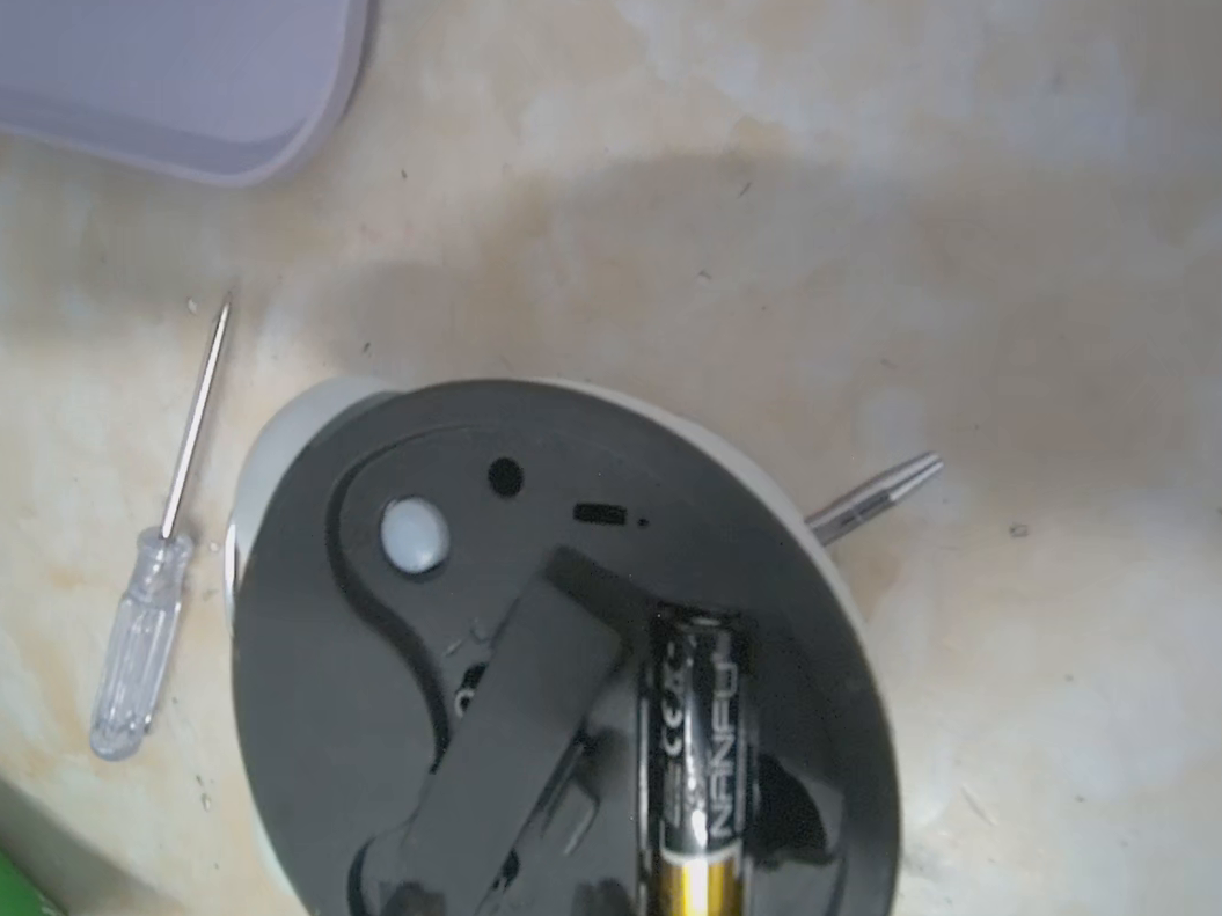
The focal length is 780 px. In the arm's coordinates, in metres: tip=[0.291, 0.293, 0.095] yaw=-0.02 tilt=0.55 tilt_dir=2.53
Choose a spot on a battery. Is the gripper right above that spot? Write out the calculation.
Battery: pixel (700, 769)
Going straight down, the gripper lands at: (596, 770)
Gap right in the image: about 0.016 m
Gap up in the image: about 0.004 m
Image right, in the arm's axes = (cos(yaw), sin(yaw)) = (cos(-0.02), sin(-0.02)) = (1.000, -0.020)
Image up, in the arm's axes = (-sin(yaw), cos(yaw)) = (0.020, 1.000)
Move = gap right * image right + gap up * image up = 0.016 * (1.000, -0.020) + 0.004 * (0.020, 1.000) = (0.016, 0.004) m
New position = tip + move = (0.291, 0.293) + (0.016, 0.004) = (0.307, 0.297) m
Distance to move = sqrt(0.016^2 + 0.004^2) = 0.016 m
Lined up (within 0.02 m)? 0.016 < 0.02, so yes
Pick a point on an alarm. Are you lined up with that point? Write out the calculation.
Alarm: pixel (319, 733)
Going straight down, the gripper lands at: (596, 770)
Gap right in the image: about -0.050 m
Gap up in the image: about -0.005 m, ignoring height (the point only appears above the landing spot because of the viewpoint)
Image right, in the arm's axes = (cos(yaw), sin(yaw)) = (cos(-0.02), sin(-0.02)) = (1.000, -0.020)
Image up, in the arm's axes = (-sin(yaw), cos(yaw)) = (0.020, 1.000)
Move = gap right * image right + gap up * image up = -0.050 * (1.000, -0.020) + (-0.005) * (0.020, 1.000) = (-0.050, -0.004) m
New position = tip + move = (0.291, 0.293) + (-0.050, -0.004) = (0.241, 0.289) m
Distance to move = sqrt((-0.050)^2 + (-0.004)^2) = 0.050 m
Lined up (within 0.02 m)? 0.050 >= 0.02, so no
